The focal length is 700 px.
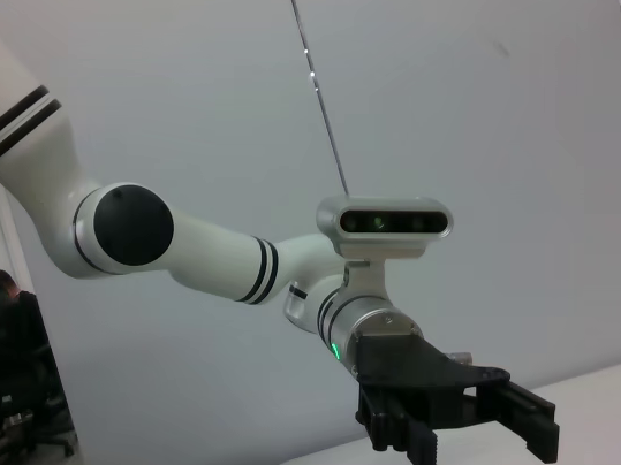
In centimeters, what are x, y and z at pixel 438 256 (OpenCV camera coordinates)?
(16.6, 3.1, 91.1)

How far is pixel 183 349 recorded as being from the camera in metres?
0.905

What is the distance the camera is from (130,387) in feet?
2.967

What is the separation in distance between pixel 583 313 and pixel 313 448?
15.40 inches

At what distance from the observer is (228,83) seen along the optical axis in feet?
2.926

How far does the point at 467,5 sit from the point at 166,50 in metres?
0.387

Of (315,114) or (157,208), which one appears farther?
(315,114)

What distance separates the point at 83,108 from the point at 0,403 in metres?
2.019

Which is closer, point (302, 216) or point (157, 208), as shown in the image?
point (157, 208)

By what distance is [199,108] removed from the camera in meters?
0.892

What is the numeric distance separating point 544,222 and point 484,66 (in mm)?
216

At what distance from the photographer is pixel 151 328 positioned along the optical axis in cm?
90.3

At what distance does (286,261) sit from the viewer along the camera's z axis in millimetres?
589

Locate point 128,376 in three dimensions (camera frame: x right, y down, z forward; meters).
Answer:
(-0.236, 0.187, 0.904)

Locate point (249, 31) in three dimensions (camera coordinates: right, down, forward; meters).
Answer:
(-0.078, -0.257, 0.890)

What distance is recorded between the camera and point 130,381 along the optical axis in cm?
90.4

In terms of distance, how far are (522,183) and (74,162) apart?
60.3cm

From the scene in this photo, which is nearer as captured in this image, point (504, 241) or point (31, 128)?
point (31, 128)

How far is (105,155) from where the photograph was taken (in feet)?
2.919

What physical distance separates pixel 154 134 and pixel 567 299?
0.575m

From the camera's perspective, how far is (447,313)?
0.913 meters
